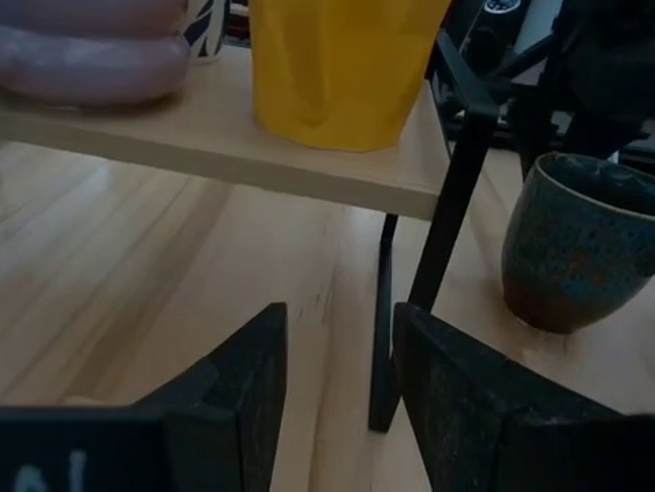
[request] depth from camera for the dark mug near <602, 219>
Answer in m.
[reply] 0.260 m
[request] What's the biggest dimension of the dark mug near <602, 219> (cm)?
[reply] 13.3 cm
